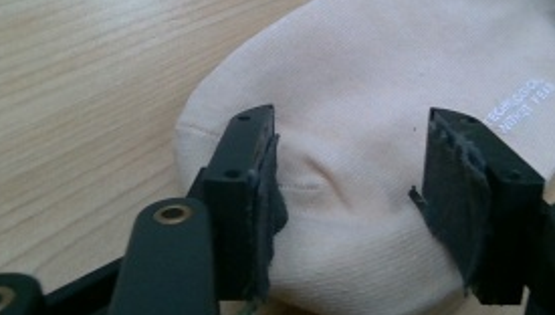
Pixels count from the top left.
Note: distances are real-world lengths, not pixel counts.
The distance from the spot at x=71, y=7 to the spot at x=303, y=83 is 8.5 centimetres.
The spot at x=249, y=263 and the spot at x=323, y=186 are 3.1 centimetres apart.
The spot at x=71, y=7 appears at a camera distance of 14.2 centimetres.
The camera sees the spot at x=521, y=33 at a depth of 13.6 centimetres.
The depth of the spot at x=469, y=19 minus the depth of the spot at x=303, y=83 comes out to 2.6 centimetres.
